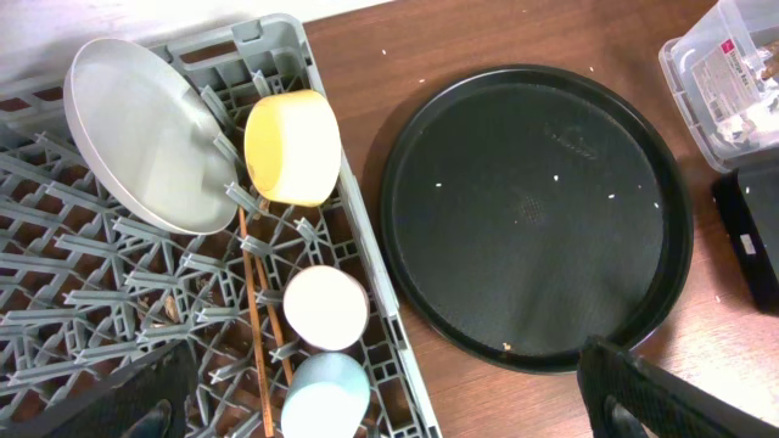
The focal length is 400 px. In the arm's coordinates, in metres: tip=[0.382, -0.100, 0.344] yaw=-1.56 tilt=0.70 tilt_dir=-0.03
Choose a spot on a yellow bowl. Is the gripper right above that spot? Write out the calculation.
Yellow bowl: pixel (293, 138)
Going straight down, the gripper lands at: (379, 328)
Error right in the image ~ -0.078 m
Error up in the image ~ 0.165 m
Image right, in the arm's axes = (cos(yaw), sin(yaw)) = (cos(-1.56), sin(-1.56)) = (0.011, -1.000)
Image up, in the arm's axes = (-sin(yaw), cos(yaw)) = (1.000, 0.011)
Move = error right * image right + error up * image up = -0.078 * (0.011, -1.000) + 0.165 * (1.000, 0.011) = (0.164, 0.080) m
Goal = tip + move = (0.382, -0.100) + (0.164, 0.080) = (0.546, -0.020) m
Distance to move = sqrt(0.164**2 + 0.080**2) = 0.182 m
Lined up (within 0.02 m)? 0.182 >= 0.02, so no
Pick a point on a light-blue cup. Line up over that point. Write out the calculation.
Light-blue cup: pixel (329, 396)
Going straight down, the gripper lands at: (379, 328)
Error right in the image ~ -0.038 m
Error up in the image ~ -0.048 m
Image right, in the arm's axes = (cos(yaw), sin(yaw)) = (cos(-1.56), sin(-1.56)) = (0.011, -1.000)
Image up, in the arm's axes = (-sin(yaw), cos(yaw)) = (1.000, 0.011)
Move = error right * image right + error up * image up = -0.038 * (0.011, -1.000) + (-0.048) * (1.000, 0.011) = (-0.048, 0.037) m
Goal = tip + move = (0.382, -0.100) + (-0.048, 0.037) = (0.334, -0.063) m
Distance to move = sqrt((-0.048)**2 + 0.037**2) = 0.061 m
Lined up before the move (within 0.02 m)? 0.061 >= 0.02, so no
